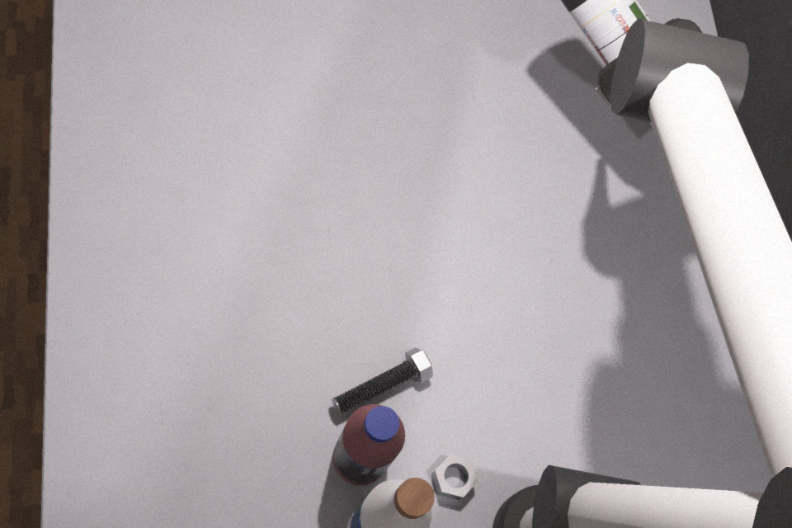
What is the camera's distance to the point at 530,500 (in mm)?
1055

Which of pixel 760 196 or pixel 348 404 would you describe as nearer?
pixel 760 196

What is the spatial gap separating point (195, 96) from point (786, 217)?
2.218ft

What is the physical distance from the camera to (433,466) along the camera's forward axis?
1.09 meters

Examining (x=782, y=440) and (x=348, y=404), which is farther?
(x=348, y=404)

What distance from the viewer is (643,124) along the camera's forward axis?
1.28m

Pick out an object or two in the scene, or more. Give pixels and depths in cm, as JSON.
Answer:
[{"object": "bottle", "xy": [396, 506], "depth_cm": 84.9}]

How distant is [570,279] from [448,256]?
0.14 m

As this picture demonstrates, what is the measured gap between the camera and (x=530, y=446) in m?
1.11

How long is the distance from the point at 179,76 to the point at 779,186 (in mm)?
690

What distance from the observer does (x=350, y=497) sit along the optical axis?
41.87 inches

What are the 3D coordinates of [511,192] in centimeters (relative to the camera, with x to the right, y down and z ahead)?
(13.2, -8.1, 121.6)

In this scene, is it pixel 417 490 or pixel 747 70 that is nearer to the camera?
pixel 747 70

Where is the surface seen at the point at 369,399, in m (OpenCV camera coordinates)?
(-0.027, 0.138, 1.085)

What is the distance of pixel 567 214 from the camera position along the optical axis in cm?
121.6

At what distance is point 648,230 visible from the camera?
122.5 centimetres

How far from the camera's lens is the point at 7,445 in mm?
1928

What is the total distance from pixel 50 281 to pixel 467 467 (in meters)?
0.47
